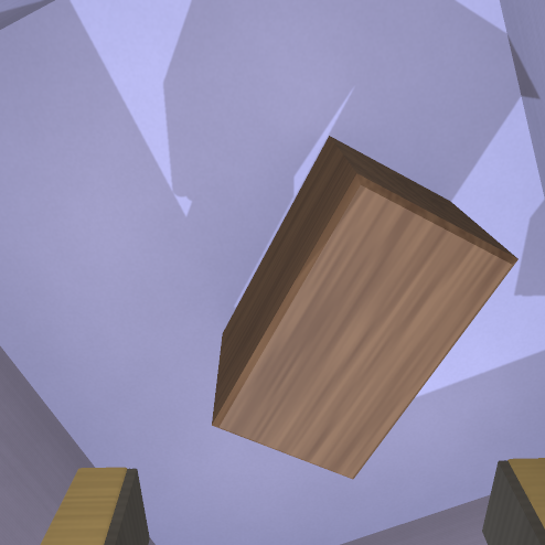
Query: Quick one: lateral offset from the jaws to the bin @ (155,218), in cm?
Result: left: 3.3 centimetres
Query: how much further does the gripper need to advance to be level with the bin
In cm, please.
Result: 4.0 centimetres
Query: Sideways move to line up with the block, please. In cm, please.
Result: right: 0.5 centimetres
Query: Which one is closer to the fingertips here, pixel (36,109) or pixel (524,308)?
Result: pixel (524,308)
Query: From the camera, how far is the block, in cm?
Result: 8.7 centimetres
